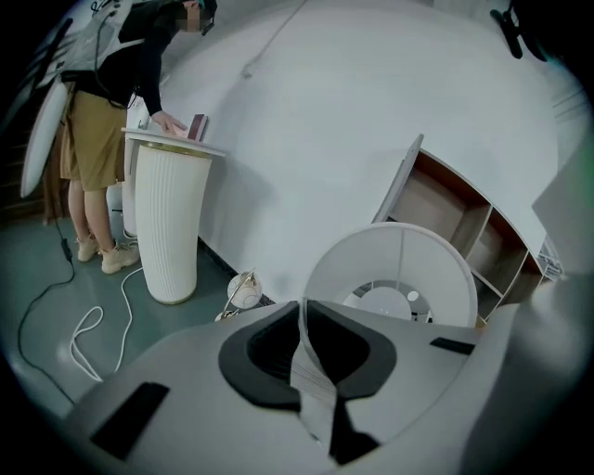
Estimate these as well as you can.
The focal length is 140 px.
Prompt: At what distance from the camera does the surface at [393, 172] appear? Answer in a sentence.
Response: The camera sees the surface at [393, 172] at a depth of 43.1 cm.

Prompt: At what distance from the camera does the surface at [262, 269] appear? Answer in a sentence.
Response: The camera sees the surface at [262, 269] at a depth of 75.9 cm.

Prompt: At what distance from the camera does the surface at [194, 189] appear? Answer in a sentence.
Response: The camera sees the surface at [194, 189] at a depth of 44.2 cm.

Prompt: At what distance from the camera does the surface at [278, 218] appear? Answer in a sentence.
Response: The camera sees the surface at [278, 218] at a depth of 65.6 cm.

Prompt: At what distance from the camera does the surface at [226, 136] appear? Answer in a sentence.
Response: The camera sees the surface at [226, 136] at a depth of 70.5 cm.

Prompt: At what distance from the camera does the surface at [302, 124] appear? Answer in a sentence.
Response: The camera sees the surface at [302, 124] at a depth of 52.7 cm.

